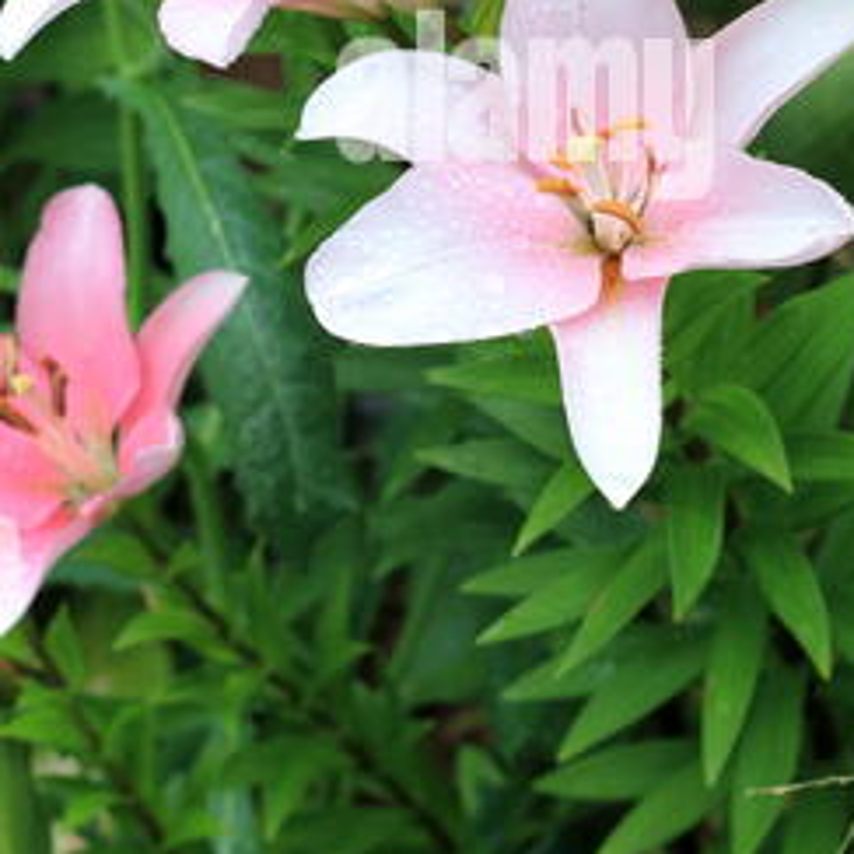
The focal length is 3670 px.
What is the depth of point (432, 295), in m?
0.850
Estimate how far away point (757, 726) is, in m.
1.053
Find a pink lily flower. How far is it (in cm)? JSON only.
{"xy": [582, 176], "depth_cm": 88.5}
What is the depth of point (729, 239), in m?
0.855
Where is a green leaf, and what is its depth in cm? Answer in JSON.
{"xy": [260, 327], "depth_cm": 105.6}
